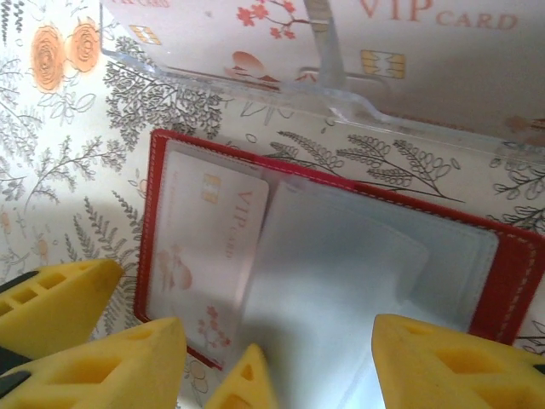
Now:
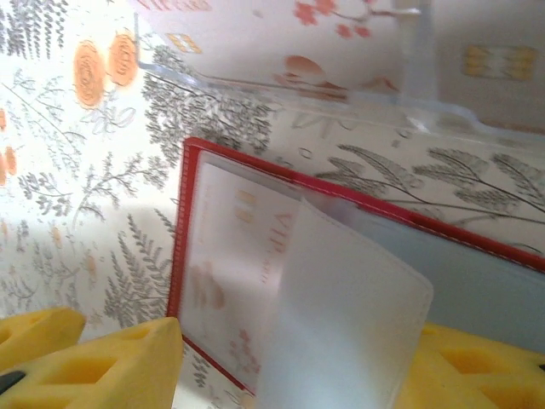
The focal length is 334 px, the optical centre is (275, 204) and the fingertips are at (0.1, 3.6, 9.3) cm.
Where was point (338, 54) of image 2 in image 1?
[273, 52]
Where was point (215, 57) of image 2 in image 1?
[173, 49]
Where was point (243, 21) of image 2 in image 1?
[197, 19]
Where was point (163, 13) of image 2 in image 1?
[126, 6]
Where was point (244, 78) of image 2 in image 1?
[199, 70]
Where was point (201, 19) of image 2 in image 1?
[161, 14]
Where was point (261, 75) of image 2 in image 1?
[213, 67]
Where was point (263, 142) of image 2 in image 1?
[215, 128]
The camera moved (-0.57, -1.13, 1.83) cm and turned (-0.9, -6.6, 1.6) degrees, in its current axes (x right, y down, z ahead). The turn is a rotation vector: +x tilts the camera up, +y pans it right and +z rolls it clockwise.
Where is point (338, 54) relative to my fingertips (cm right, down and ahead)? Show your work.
Same point in image 1: (273, 52)
Lens distortion: small
Without the rotation = (273, 52) rotated by (0.9, 6.6, -1.6) degrees = (307, 44)
Shift in x = 307 - 338 = -31 px
Pixels from centre = 307 - 275 = 32 px
Depth = (focal length * move right - pixels from centre * move ahead) / shift = (334 * (-0.57) - 32 * 1.83) / (-31) = (-190.38 - 58.56) / (-31) = -248.94 / (-31) = 8.0 cm
Right of the camera = (x - centre x) * depth / focal length = (338 - 275) * 8.0 / 334 = 1.5 cm
Down from the camera = (y - centre y) * depth / focal length = (54 - 204) * 8.0 / 334 = -3.6 cm
Offset = (right, down, depth) - fingertips = (1.5, -3.6, 8.0) - (0.1, 3.6, 9.3) = (1.4, -7.2, -1.3) cm
If I closed now, would that point be between the fingertips? no
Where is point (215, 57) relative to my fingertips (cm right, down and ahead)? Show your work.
Same point in image 1: (173, 49)
Lens distortion: small
Without the rotation = (173, 49) rotated by (0.9, 6.6, -1.6) degrees = (209, 49)
Shift in y = 49 - 57 = -8 px, too small to triangulate
Depth: about 11.1 cm
Right of the camera = (x - centre x) * depth / focal length = (215 - 275) * 11.1 / 334 = -2.0 cm
Down from the camera = (y - centre y) * depth / focal length = (57 - 204) * 11.1 / 334 = -4.9 cm
Offset = (right, down, depth) - fingertips = (-2.0, -4.9, 11.1) - (0.1, 3.6, 9.3) = (-2.1, -8.5, 1.8) cm
If I closed now, would that point be between the fingertips? no
